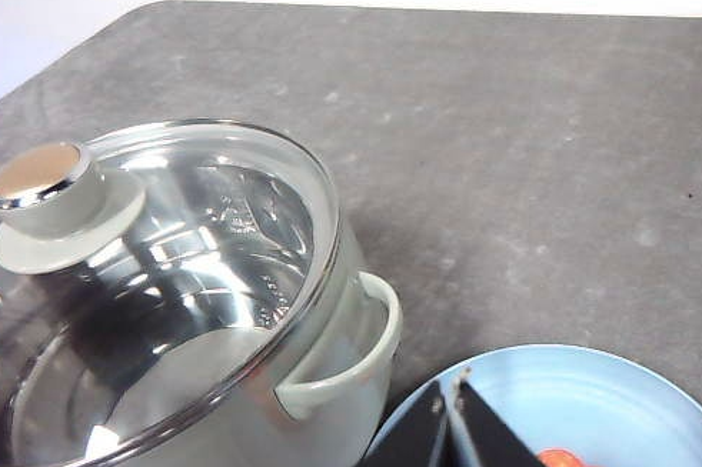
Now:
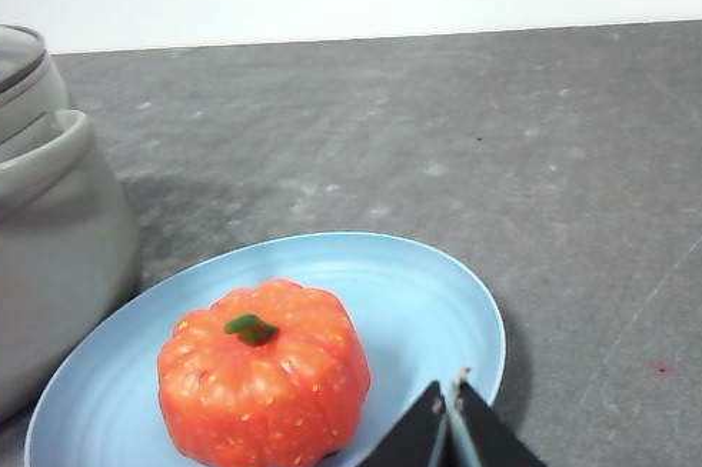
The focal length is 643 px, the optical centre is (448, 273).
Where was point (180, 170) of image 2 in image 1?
[387, 202]
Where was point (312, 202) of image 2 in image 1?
[525, 267]
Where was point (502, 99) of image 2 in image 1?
out of view
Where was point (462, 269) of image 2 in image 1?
out of view
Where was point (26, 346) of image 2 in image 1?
out of view
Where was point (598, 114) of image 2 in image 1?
out of view
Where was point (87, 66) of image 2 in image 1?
[259, 26]
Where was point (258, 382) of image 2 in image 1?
out of view
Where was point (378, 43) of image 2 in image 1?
[558, 22]
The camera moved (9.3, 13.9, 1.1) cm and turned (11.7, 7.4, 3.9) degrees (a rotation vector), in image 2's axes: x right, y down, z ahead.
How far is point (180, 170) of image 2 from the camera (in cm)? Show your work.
In image 1: (387, 202)
Lens distortion: small
With the camera's turn undone = (387, 202) rotated by (-11.7, -7.4, -3.9) degrees = (301, 341)
Shift in y = 341 − 170 = 171 px
Pixels from centre = 341 − 273 = 68 px
Depth = (focal length × move down − pixels from centre × move ahead) ÷ shift = (643 × 13.9 − 68 × 1.1) ÷ 171 = (8937.7 − 74.8) ÷ 171 = 8862.9 ÷ 171 = 51.8 cm
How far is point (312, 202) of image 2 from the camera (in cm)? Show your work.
In image 1: (525, 267)
Lens distortion: small
With the camera's turn undone = (525, 267) rotated by (-11.7, -7.4, -3.9) degrees = (446, 397)
Shift in y = 397 − 202 = 195 px
Pixels from centre = 397 − 273 = 124 px
Depth = (focal length × move down − pixels from centre × move ahead) ÷ shift = (643 × 13.9 − 124 × 1.1) ÷ 195 = (8937.7 − 136.4) ÷ 195 = 8801.3 ÷ 195 = 45.1 cm
